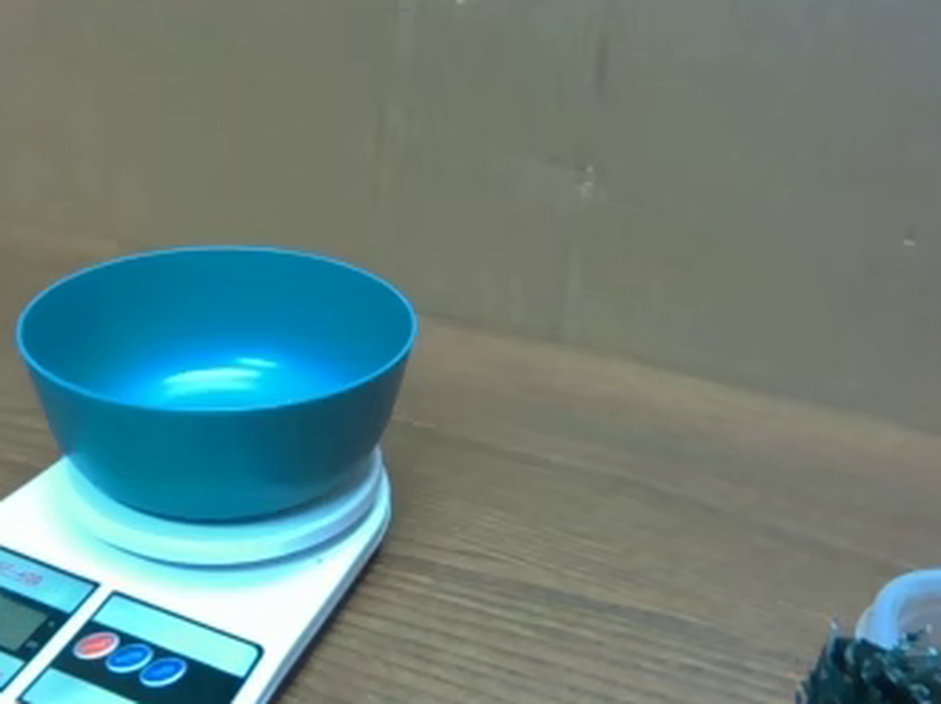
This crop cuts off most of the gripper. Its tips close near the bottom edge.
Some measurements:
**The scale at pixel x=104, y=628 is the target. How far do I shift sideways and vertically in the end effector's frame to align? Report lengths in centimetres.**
Left by 9.5 centimetres / down by 16.3 centimetres.

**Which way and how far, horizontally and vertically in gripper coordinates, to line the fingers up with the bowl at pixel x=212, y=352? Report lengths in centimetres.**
Left by 7.8 centimetres / down by 12.8 centimetres.

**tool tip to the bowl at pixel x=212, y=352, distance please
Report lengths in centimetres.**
38.4 centimetres.

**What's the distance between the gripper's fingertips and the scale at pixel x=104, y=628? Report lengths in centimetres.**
26.8 centimetres.

